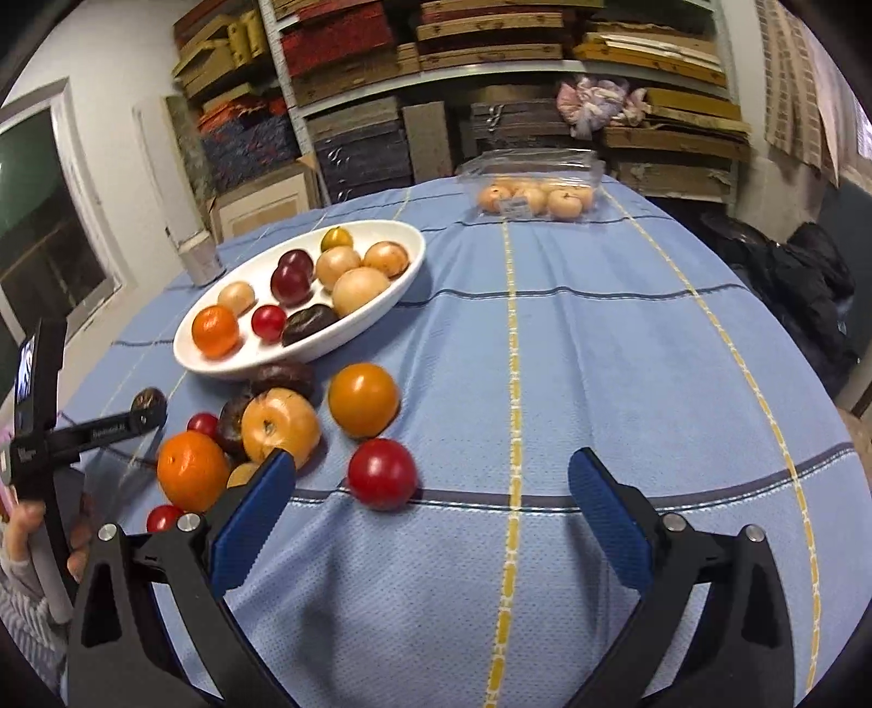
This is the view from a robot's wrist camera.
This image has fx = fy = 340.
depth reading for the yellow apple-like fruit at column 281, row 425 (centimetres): 15.5
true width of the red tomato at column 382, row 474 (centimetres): 3.2
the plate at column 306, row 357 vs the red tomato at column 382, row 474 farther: plate
